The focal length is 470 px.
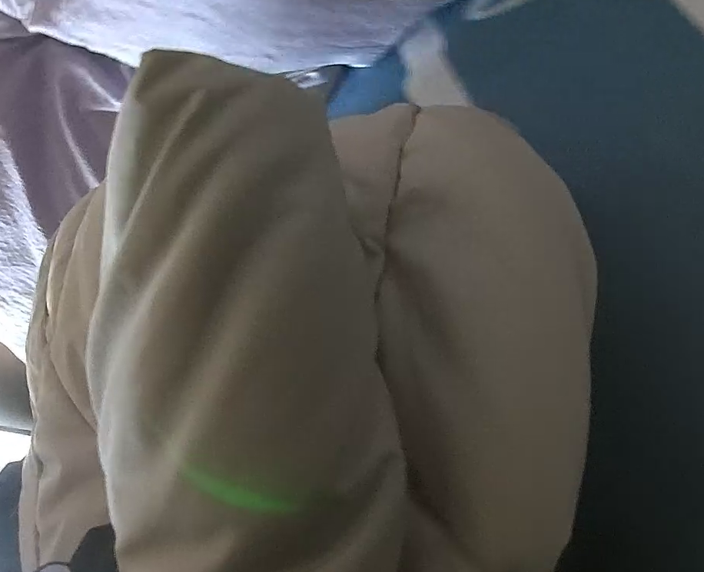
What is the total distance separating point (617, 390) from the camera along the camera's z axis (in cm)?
11.8

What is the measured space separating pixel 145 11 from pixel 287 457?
0.821 feet

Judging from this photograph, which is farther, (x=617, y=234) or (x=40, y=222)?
(x=40, y=222)

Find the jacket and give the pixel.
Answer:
[286, 366]

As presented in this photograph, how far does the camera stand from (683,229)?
11.2cm

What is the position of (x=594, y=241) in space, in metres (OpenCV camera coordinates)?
(0.077, -0.017, 0.137)

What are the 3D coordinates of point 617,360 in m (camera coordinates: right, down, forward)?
(0.077, 0.018, 0.121)

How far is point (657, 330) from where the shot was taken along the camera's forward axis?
0.370 ft

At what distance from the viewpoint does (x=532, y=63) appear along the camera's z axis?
0.170 m

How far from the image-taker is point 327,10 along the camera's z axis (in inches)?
8.23

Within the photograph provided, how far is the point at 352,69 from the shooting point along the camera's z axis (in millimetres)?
284

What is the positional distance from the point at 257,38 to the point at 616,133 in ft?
0.592

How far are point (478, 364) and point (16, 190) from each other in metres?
0.415

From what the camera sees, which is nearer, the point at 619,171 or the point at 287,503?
the point at 287,503

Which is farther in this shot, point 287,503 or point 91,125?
point 91,125

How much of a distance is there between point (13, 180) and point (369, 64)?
0.305 m

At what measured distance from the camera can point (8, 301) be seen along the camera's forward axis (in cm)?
44.3

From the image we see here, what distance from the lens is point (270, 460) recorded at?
0.061 metres
